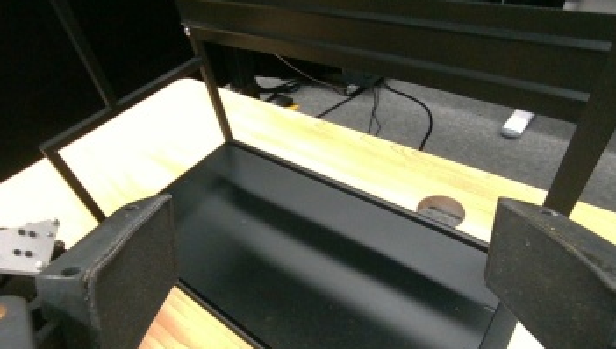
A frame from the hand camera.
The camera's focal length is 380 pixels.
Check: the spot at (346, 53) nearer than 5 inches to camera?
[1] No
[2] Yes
1
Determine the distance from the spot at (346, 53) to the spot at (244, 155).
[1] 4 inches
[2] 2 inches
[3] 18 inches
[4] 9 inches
4
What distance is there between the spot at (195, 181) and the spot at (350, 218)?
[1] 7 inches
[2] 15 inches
1
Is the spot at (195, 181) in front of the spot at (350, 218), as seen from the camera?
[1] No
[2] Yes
1
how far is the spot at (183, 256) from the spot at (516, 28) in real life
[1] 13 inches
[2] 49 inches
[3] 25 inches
1
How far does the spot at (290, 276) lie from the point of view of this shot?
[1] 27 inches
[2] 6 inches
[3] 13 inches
3
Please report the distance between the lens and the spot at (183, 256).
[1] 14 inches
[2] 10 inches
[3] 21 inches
1
